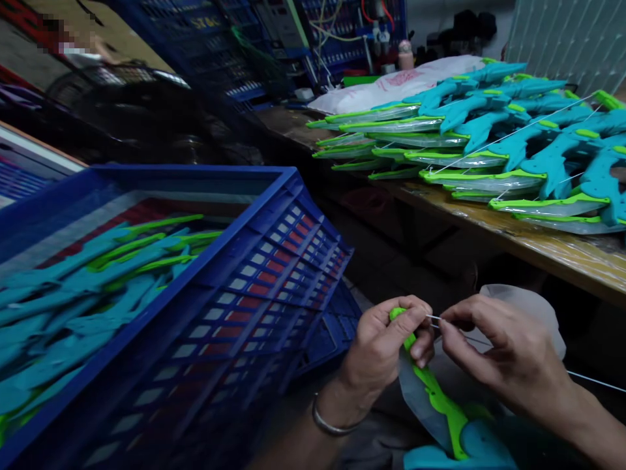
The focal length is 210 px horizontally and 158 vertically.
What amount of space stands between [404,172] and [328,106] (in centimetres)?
56.4

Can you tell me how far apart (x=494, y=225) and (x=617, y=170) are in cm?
38.0

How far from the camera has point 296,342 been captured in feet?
1.929

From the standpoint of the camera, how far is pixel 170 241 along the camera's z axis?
2.520 ft

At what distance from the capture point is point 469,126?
1.017ft

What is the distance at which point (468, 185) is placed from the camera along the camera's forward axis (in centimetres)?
27.0

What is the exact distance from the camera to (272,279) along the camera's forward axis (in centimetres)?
49.4

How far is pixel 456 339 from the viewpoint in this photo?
0.148m

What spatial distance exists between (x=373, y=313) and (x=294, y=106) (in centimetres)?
132.5

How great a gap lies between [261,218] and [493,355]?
404mm

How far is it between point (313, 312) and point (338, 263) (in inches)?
7.60

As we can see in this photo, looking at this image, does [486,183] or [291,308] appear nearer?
[486,183]

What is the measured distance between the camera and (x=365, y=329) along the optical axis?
21.4 cm

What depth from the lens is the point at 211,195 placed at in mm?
675

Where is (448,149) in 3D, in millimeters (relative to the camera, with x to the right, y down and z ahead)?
(259, -228, 348)

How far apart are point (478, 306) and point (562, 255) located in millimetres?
260

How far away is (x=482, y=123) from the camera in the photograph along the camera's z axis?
1.013ft

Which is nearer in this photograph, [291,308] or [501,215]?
[501,215]

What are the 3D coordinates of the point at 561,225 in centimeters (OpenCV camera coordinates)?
(38.1, -2.0, 20.8)

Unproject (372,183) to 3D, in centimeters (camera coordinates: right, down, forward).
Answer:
(15.7, -18.6, 54.8)
